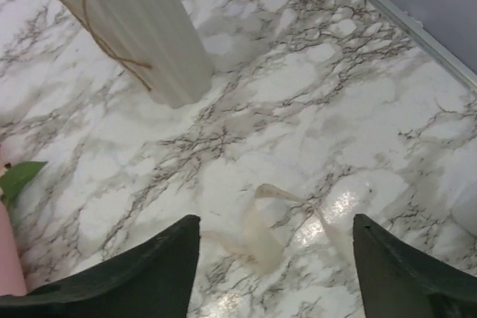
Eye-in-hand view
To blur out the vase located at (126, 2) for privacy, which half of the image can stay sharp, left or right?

Right

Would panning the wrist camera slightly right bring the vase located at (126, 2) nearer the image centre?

No

